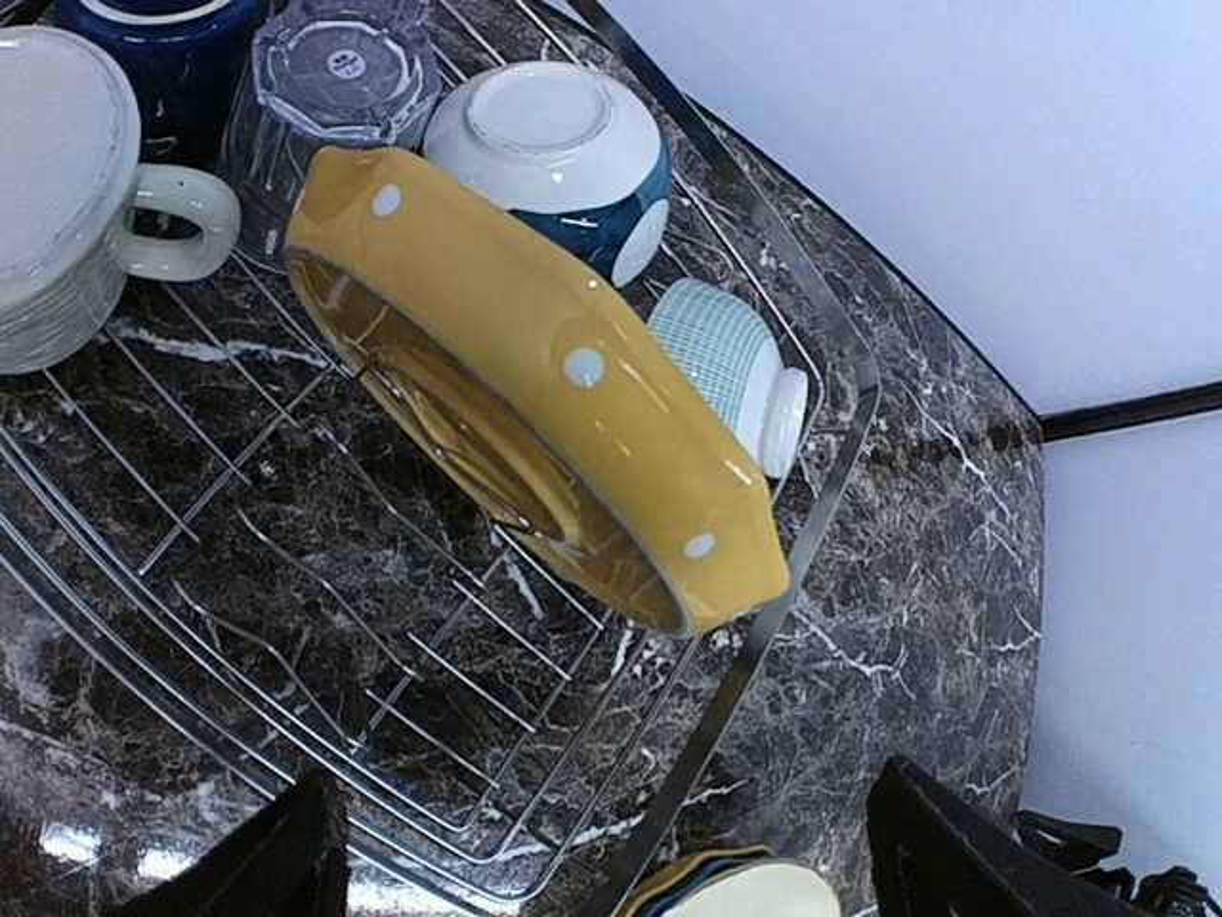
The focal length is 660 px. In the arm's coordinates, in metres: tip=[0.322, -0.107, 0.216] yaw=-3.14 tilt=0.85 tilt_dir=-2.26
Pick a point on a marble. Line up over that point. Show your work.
Marble: at (316, 602)
Spot straight below the gripper: (327, 667)
Error right in the picture ≈ -0.005 m
Error up in the picture ≈ 0.028 m
Picture right, in the arm's axes = (cos(yaw), sin(yaw)) = (cos(-3.14), sin(-3.14)) = (-1.000, -0.002)
Picture up, in the arm's axes = (-sin(yaw), cos(yaw)) = (0.002, -1.000)
Move = error right · picture right + error up · picture up = -0.005 · (-1.000, -0.002) + 0.028 · (0.002, -1.000) = (0.005, -0.028) m
Target = tip + move = (0.322, -0.107) + (0.005, -0.028) = (0.327, -0.135) m
Length of the move = √(0.005² + (-0.028)²) = 0.028 m
Lined up before the move (within 0.02 m)? 0.028 ≥ 0.02, so no
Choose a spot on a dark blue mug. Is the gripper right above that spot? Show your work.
Dark blue mug: at (180, 48)
Spot straight below the gripper: (327, 667)
Error right in the picture ≈ -0.097 m
Error up in the picture ≈ 0.199 m
Picture right, in the arm's axes = (cos(yaw), sin(yaw)) = (cos(-3.14), sin(-3.14)) = (-1.000, -0.002)
Picture up, in the arm's axes = (-sin(yaw), cos(yaw)) = (0.002, -1.000)
Move = error right · picture right + error up · picture up = -0.097 · (-1.000, -0.002) + 0.199 · (0.002, -1.000) = (0.097, -0.199) m
Target = tip + move = (0.322, -0.107) + (0.097, -0.199) = (0.419, -0.306) m
Length of the move = √(0.097² + (-0.199)²) = 0.221 m
Lined up (within 0.02 m)? 0.221 ≥ 0.02, so no
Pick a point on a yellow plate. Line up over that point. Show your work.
Yellow plate: at (499, 348)
Spot straight below the gripper: (327, 667)
Error right in the picture ≈ -0.009 m (measured in the arm's xy plane; from this camera angle, the point appears right of the landing spot)
Error up in the picture ≈ 0.079 m
Picture right, in the arm's axes = (cos(yaw), sin(yaw)) = (cos(-3.14), sin(-3.14)) = (-1.000, -0.002)
Picture up, in the arm's axes = (-sin(yaw), cos(yaw)) = (0.002, -1.000)
Move = error right · picture right + error up · picture up = -0.009 · (-1.000, -0.002) + 0.079 · (0.002, -1.000) = (0.009, -0.079) m
Target = tip + move = (0.322, -0.107) + (0.009, -0.079) = (0.331, -0.186) m
Length of the move = √(0.009² + (-0.079)²) = 0.080 m
Lined up before the move (within 0.02 m)? 0.080 ≥ 0.02, so no
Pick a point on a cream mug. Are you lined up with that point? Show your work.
Cream mug: at (73, 182)
Spot straight below the gripper: (327, 667)
Error right in the picture ≈ -0.113 m
Error up in the picture ≈ 0.138 m
Picture right, in the arm's axes = (cos(yaw), sin(yaw)) = (cos(-3.14), sin(-3.14)) = (-1.000, -0.002)
Picture up, in the arm's axes = (-sin(yaw), cos(yaw)) = (0.002, -1.000)
Move = error right · picture right + error up · picture up = -0.113 · (-1.000, -0.002) + 0.138 · (0.002, -1.000) = (0.113, -0.138) m
Target = tip + move = (0.322, -0.107) + (0.113, -0.138) = (0.435, -0.245) m
Length of the move = √(0.113² + (-0.138)²) = 0.178 m
Lined up (within 0.02 m)? 0.178 ≥ 0.02, so no
